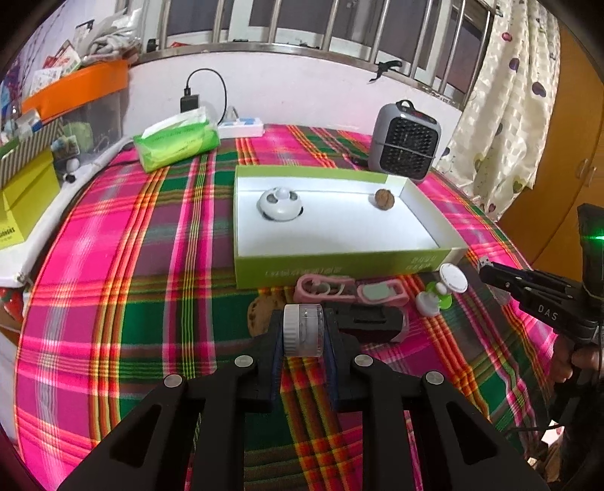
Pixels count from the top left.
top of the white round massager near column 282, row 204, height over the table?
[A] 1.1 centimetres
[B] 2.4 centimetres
B

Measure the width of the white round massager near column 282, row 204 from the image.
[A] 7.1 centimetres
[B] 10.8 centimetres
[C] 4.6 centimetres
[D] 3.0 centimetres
C

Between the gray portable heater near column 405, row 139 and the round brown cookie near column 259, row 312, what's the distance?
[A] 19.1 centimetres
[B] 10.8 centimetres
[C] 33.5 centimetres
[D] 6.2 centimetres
C

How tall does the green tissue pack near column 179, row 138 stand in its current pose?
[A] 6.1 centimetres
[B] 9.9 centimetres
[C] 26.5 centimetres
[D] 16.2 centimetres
A

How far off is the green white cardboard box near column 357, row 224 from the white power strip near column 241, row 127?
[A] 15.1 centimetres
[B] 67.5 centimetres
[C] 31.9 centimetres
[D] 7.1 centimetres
C

